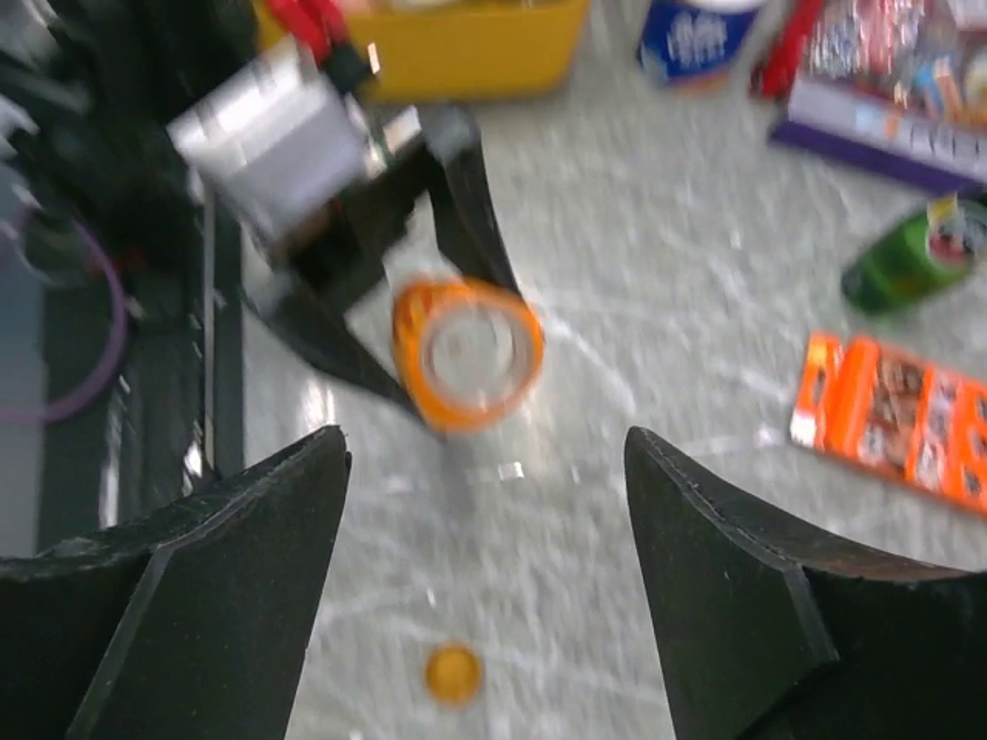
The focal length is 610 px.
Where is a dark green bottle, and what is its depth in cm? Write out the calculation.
Position in the image: (933, 250)
Opposite edges: (900, 223), (945, 287)
Apparent size = sqrt((945 - 900)^2 + (287 - 223)^2) = 78 px
Physical size ≈ 5.8 cm
Distance = focal length * physical size / apparent size = 610 * 5.8 / 78 = 45.4 cm
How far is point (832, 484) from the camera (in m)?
0.486
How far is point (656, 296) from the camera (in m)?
0.526
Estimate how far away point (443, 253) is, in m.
0.314
